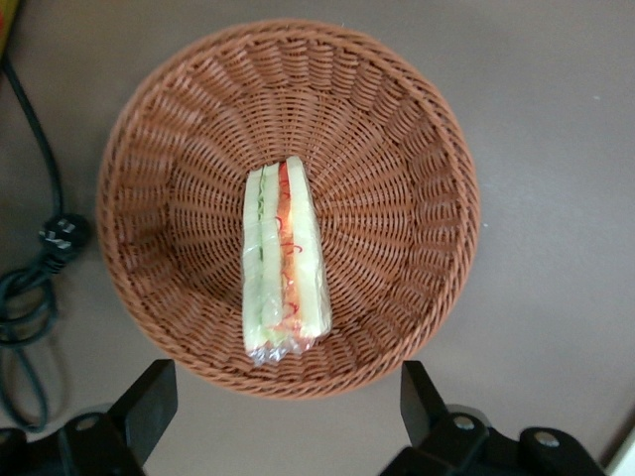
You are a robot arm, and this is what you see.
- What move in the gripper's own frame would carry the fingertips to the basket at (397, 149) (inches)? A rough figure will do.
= right 3, up 4, forward 7
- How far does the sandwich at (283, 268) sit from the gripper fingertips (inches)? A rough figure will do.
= 4
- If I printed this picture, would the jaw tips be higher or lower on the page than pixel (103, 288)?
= lower
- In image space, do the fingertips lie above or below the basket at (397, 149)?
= below
